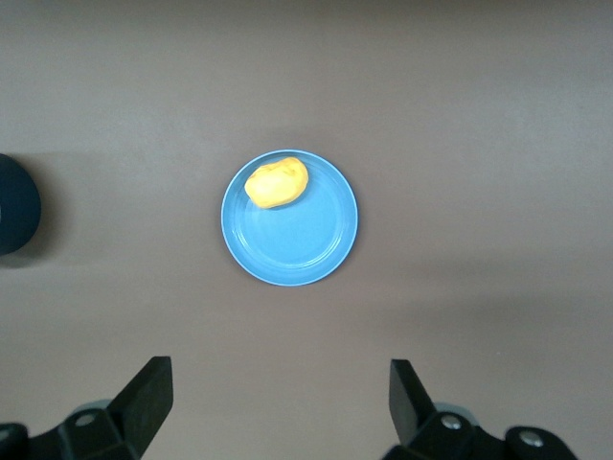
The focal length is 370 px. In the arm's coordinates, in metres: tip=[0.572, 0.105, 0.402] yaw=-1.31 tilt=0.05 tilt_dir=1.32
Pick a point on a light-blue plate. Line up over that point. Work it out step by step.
Light-blue plate: pixel (292, 243)
Spot straight below the gripper: (311, 246)
Offset right in the picture: about -0.028 m
Offset up in the picture: about 0.005 m
Picture right, in the arm's axes = (cos(yaw), sin(yaw)) = (cos(-1.31), sin(-1.31)) = (0.258, -0.966)
Picture up, in the arm's axes = (-sin(yaw), cos(yaw)) = (0.966, 0.258)
Move = offset right * picture right + offset up * picture up = -0.028 * (0.258, -0.966) + 0.005 * (0.966, 0.258) = (-0.002, 0.028) m
Goal = tip + move = (0.572, 0.105) + (-0.002, 0.028) = (0.570, 0.133) m
Length of the move = sqrt((-0.002)^2 + 0.028^2) = 0.028 m
Already lined up (within 0.02 m)? 0.028 >= 0.02, so no
